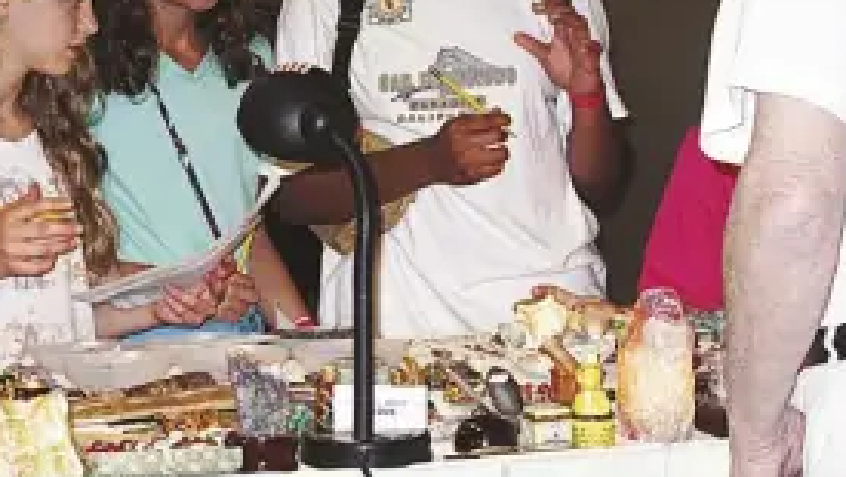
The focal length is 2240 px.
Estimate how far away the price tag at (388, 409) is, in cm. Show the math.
Endpoints: (331, 408), (428, 410)
Real span ≈ 10.5 cm
Span in the image = √((428 − 331)² + (410 − 408)²) = 97 px
Distance = focal length × real span / span in the image = 2240 × 10.5 / 97 = 242.5 cm
